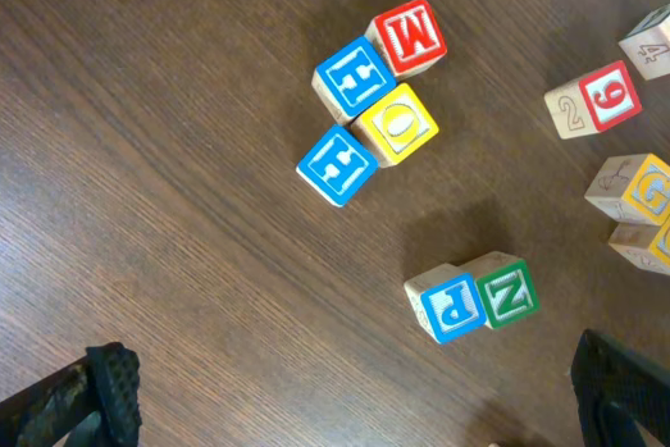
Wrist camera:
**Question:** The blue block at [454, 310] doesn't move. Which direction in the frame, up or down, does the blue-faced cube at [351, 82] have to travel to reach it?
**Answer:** down

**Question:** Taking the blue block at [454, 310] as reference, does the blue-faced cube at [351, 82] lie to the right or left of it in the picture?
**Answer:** left

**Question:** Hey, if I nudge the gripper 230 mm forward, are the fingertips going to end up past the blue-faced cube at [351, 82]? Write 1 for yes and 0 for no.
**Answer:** 1

